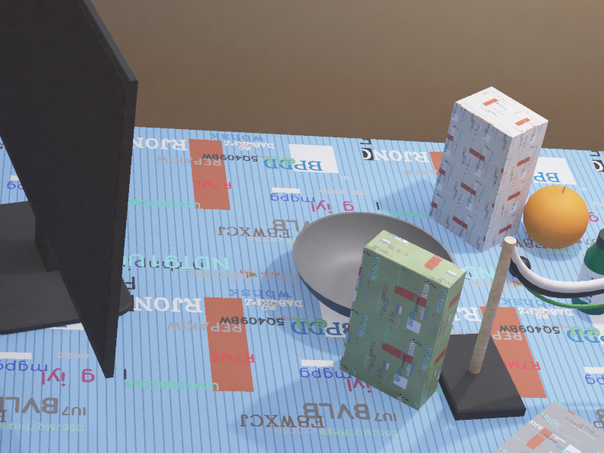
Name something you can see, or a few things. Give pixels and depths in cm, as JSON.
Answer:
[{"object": "box", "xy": [401, 318], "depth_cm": 150.4}]

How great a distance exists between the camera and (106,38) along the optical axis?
1.27m

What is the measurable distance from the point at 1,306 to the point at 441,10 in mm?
772

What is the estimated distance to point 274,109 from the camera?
2.08 metres

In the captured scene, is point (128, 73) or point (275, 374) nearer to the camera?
point (128, 73)

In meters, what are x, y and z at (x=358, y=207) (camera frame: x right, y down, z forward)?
(0.070, -0.024, 1.837)

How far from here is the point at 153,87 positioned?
2033 millimetres

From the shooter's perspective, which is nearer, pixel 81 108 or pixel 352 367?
pixel 81 108

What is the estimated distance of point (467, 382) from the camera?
157.5 cm

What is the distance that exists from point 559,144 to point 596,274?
0.51 metres

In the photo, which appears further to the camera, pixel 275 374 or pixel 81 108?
pixel 275 374

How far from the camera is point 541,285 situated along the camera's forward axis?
1530mm

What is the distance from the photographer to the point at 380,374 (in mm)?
1556

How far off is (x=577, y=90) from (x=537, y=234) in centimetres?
40.0

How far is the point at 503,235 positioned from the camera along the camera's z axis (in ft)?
5.94

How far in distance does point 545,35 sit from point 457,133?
0.37 meters

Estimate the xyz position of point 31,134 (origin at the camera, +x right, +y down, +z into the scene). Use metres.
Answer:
(-0.290, -0.099, 1.575)

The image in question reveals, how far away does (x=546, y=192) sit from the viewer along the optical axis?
179.3cm
